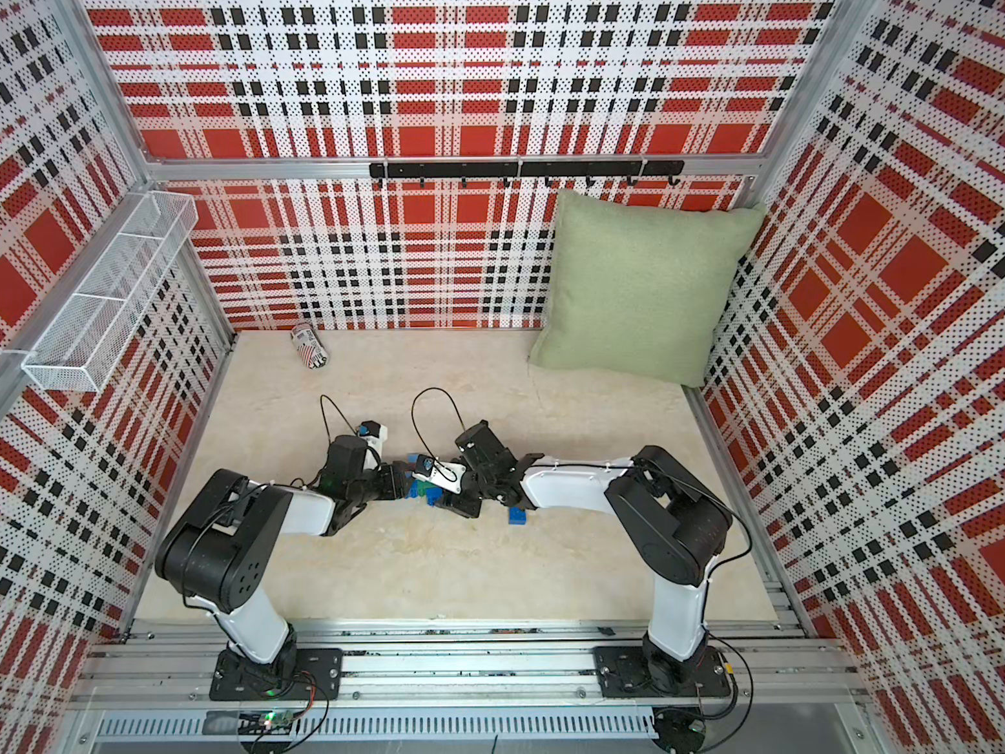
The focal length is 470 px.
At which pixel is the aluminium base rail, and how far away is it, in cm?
(404, 688), 74.2 cm
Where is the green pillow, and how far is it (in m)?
(625, 276), 0.986 m
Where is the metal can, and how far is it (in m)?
(313, 353), 1.157 m
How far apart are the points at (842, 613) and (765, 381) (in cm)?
41.8
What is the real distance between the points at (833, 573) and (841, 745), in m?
0.245
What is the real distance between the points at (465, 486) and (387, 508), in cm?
18.5
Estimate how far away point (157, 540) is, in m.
0.940
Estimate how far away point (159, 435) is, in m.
0.982
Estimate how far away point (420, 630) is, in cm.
81.9
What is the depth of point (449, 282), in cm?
118.5
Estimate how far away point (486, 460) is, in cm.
76.4
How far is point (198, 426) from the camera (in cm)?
112.3
